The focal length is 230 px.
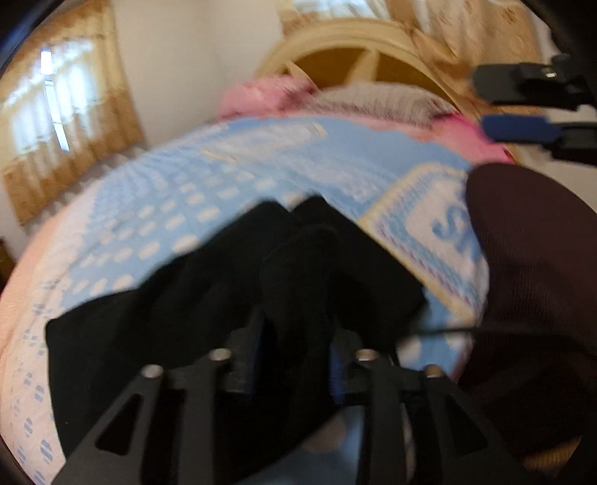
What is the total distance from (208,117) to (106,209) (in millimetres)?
1986

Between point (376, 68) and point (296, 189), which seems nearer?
point (296, 189)

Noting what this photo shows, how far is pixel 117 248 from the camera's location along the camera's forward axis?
0.302 m

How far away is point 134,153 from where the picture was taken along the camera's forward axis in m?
1.669

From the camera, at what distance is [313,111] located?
0.905 m

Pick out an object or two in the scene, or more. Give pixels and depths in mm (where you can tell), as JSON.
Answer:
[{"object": "bed", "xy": [156, 208], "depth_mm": 376}, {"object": "black pants", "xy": [209, 269]}]

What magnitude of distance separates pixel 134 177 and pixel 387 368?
0.924 meters

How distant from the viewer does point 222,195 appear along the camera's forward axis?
355 mm

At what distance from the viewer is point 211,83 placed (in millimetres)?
1757

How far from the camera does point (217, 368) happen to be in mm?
66

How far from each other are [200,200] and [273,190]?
13.0 cm

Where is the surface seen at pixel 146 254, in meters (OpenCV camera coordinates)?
(-0.200, 0.000, 0.268)

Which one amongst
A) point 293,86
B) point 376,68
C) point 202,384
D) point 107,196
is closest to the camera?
point 202,384

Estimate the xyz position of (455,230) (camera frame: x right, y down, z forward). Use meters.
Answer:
(0.206, -0.031, 0.234)

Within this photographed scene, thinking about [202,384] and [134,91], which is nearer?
[202,384]

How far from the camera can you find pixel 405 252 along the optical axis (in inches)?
8.63

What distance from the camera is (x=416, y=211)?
0.859 ft

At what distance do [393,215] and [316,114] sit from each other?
828mm
